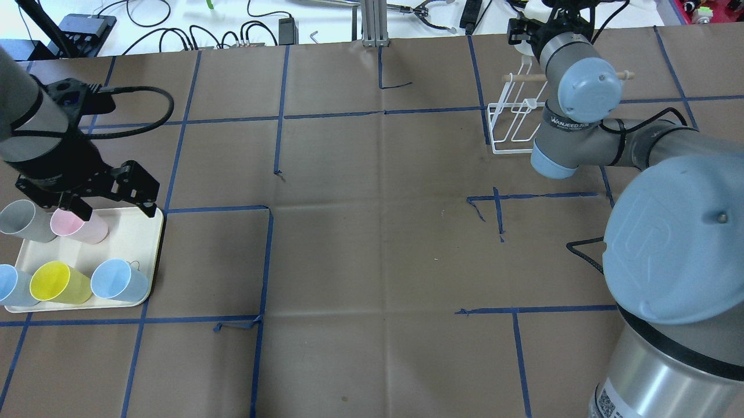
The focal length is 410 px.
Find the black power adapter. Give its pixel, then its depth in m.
(288, 31), 1.210 m
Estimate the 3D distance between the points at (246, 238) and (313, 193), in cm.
17.2
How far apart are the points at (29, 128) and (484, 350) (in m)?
0.727
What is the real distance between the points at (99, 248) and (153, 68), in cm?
51.3
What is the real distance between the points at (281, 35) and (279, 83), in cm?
24.2
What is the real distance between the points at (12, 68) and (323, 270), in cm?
57.3
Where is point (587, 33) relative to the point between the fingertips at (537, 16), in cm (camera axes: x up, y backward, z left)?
-10.0, 15.3, -1.5
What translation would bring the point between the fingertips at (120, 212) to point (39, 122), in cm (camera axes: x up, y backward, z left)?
9.0, 18.0, -3.3
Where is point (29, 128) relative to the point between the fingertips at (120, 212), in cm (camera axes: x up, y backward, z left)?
8.4, 18.6, -2.9
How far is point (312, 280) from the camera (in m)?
0.825
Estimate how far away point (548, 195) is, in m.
0.868
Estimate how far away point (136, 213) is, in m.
0.905
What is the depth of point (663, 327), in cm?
28.8
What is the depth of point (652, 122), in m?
0.601
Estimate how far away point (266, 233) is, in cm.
86.8
